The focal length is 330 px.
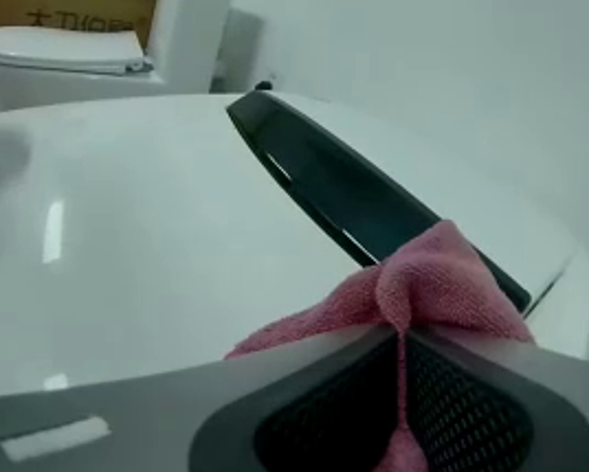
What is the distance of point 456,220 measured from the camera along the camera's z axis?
0.590 ft

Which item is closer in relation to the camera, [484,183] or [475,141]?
[484,183]

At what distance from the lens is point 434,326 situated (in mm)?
104

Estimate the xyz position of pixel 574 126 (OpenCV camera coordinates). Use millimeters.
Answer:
(302, -110, 261)

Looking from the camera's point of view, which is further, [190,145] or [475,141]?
[475,141]

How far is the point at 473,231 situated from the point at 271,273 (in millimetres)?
115

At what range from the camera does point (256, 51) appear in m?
0.777

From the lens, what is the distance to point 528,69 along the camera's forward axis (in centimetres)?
28.7

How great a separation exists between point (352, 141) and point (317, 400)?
0.696 feet

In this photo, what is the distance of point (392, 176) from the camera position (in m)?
0.211

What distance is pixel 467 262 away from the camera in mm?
107

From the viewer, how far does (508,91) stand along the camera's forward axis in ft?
1.033

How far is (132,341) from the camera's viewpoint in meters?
0.130

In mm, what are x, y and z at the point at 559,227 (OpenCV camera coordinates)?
(219, 3, 223)

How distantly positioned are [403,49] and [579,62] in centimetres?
26.3

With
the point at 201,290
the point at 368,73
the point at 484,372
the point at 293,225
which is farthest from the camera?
the point at 368,73

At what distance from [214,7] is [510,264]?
78.6cm

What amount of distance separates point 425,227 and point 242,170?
0.130 m

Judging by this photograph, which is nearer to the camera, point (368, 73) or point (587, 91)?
point (587, 91)

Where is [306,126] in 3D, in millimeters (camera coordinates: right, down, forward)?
(7, -86, 255)

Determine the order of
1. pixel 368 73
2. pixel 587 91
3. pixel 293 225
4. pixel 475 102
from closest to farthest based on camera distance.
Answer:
pixel 293 225
pixel 587 91
pixel 475 102
pixel 368 73

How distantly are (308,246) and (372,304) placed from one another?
0.072m

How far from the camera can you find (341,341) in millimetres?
100
